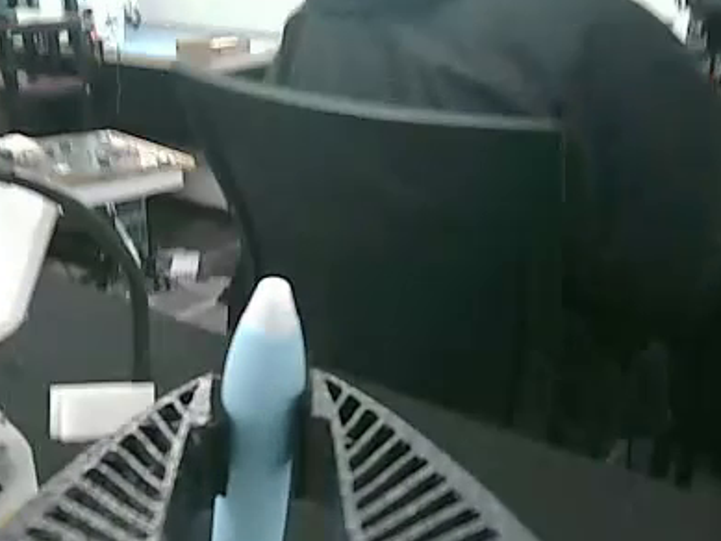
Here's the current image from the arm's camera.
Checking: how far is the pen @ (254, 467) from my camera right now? 13.1 cm
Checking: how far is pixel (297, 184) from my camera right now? 86.6 cm
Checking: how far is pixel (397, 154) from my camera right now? 77.2 cm
